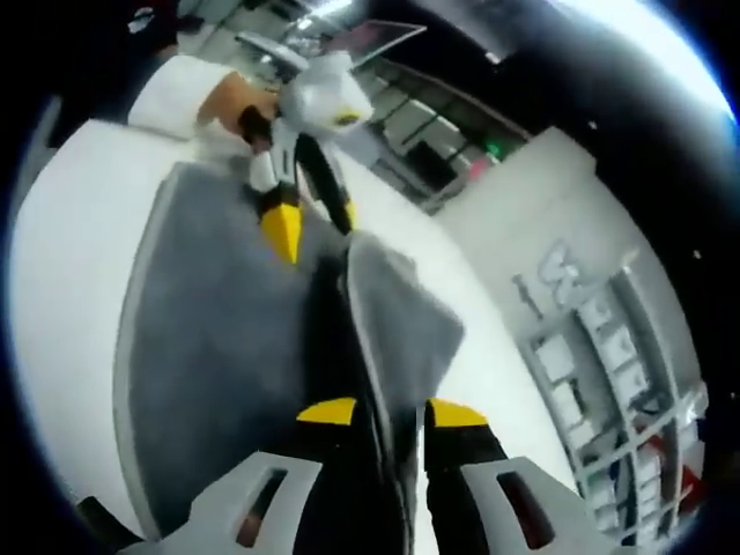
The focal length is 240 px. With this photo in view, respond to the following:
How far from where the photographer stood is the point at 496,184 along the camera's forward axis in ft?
7.399

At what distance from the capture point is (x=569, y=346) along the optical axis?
1.906 m

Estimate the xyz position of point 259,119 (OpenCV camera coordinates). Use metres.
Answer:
(-0.106, -0.142, 0.151)

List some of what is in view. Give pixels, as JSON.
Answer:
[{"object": "white sleeve", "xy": [174, 98]}]

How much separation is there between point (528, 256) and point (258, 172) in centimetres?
262.2

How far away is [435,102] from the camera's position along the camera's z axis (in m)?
3.385

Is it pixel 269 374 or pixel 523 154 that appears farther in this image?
pixel 523 154

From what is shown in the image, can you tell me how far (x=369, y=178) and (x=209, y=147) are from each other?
483 millimetres

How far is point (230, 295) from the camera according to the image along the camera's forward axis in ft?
0.411

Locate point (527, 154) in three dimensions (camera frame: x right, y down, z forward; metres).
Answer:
(1.551, -1.453, 2.052)

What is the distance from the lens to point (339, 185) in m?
0.244

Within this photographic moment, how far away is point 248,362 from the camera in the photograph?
0.113 meters

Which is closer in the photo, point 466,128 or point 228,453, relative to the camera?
point 228,453

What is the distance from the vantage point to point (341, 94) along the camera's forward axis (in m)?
0.159

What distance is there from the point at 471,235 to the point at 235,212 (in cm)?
253.5

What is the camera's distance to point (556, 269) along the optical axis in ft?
6.773

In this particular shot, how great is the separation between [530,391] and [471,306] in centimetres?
38.3

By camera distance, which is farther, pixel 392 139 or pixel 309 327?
pixel 392 139
